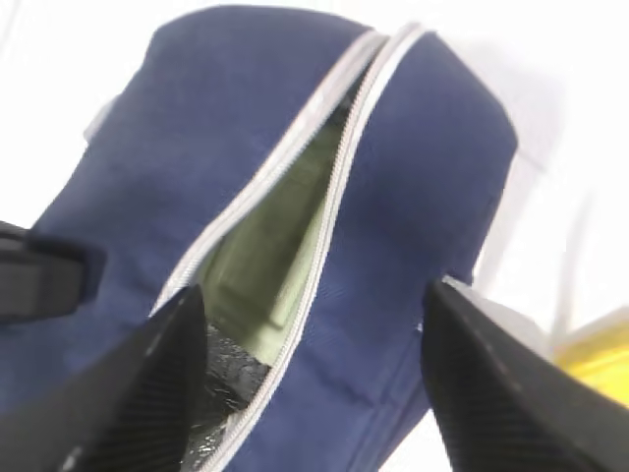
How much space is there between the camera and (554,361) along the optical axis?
10.57 inches

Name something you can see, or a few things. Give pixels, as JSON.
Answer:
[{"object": "lunch box", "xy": [270, 275]}]

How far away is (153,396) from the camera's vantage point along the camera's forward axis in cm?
8.6

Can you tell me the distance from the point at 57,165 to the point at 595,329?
49.1cm

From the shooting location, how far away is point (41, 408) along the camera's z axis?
7.1 centimetres

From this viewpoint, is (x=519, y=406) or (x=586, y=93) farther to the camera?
(x=586, y=93)

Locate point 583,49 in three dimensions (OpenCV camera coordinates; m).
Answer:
(0.150, -0.095, 0.274)

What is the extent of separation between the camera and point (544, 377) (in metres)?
0.078

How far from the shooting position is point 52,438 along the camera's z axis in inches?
2.46

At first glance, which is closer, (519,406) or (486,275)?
(519,406)

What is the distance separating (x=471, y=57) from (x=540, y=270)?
0.451ft

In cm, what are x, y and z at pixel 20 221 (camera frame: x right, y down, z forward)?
(-31.7, 0.4, 52.0)

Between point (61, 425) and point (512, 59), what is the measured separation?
0.300 metres

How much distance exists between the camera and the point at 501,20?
297 millimetres

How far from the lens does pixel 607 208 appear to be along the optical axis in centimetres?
26.3

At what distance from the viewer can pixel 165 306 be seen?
106mm

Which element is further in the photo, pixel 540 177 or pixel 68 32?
pixel 68 32

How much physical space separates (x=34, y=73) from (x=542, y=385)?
59.7cm
